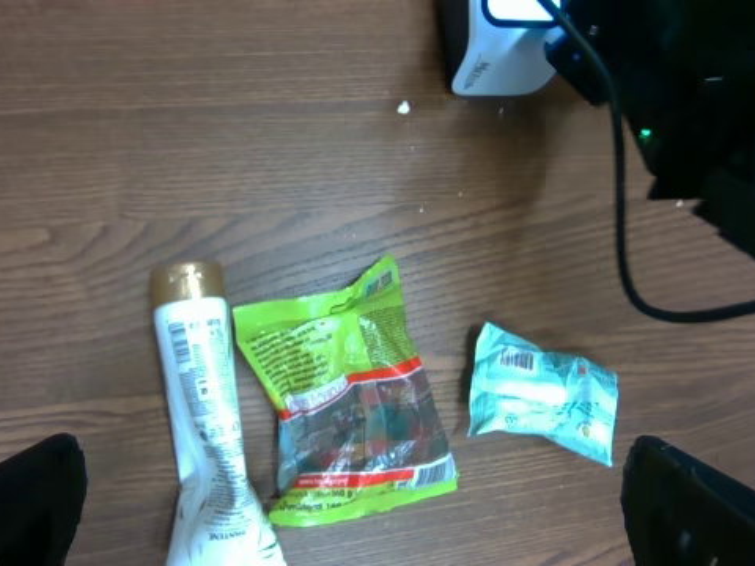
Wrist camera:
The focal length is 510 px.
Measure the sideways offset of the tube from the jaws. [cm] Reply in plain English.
Should be 7.3 centimeters to the left.
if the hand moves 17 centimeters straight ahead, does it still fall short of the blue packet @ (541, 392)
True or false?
True
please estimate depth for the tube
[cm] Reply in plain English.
30.4 centimeters from the camera.
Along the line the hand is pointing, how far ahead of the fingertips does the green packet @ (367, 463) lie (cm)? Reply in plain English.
Something like 18.3 centimeters.
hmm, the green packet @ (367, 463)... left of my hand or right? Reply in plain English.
Looks like right.
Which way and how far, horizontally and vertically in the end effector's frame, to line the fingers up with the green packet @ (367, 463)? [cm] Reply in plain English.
You'd move 1.4 centimeters to the right and 18.4 centimeters down.
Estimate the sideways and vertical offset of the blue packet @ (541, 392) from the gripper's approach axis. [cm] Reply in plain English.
To center the blue packet @ (541, 392) on the tool axis, the gripper moves 14.0 centimeters to the right and 15.9 centimeters down.
